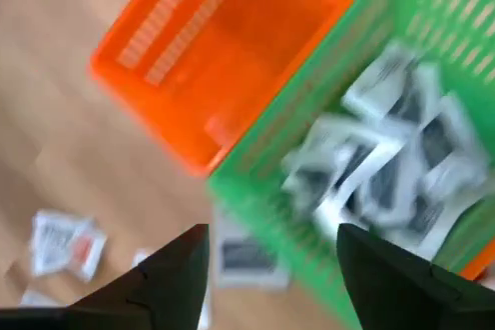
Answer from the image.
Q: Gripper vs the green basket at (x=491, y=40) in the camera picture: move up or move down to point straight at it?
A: up
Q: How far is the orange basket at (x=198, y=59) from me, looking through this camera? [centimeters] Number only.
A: 23.4
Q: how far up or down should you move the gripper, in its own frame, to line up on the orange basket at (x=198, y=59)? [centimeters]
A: up 5.5
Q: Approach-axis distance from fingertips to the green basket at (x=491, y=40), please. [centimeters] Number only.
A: 7.2
